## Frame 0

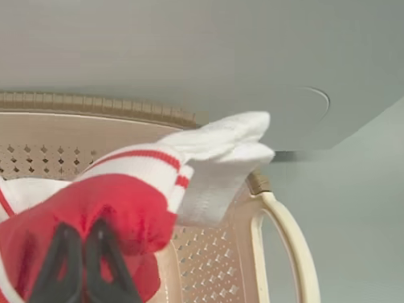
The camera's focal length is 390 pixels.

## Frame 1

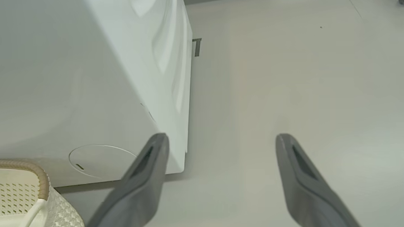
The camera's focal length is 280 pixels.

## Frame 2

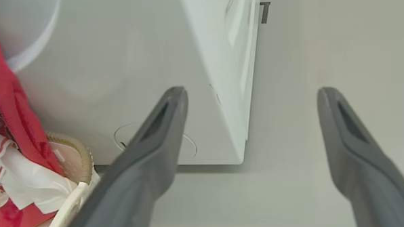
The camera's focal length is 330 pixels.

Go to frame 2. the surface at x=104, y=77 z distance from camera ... 30.5 centimetres
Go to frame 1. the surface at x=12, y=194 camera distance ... 37.4 centimetres
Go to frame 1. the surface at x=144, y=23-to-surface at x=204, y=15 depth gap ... 42.8 centimetres
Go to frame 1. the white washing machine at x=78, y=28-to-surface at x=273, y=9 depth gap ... 47.7 centimetres
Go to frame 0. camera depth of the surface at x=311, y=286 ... 17.0 centimetres
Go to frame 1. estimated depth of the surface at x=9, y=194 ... 37.7 centimetres
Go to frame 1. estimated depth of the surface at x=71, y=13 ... 21.3 centimetres
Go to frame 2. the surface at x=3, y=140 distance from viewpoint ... 33.6 centimetres
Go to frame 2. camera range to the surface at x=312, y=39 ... 55.3 centimetres
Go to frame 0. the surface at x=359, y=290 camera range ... 34.5 centimetres
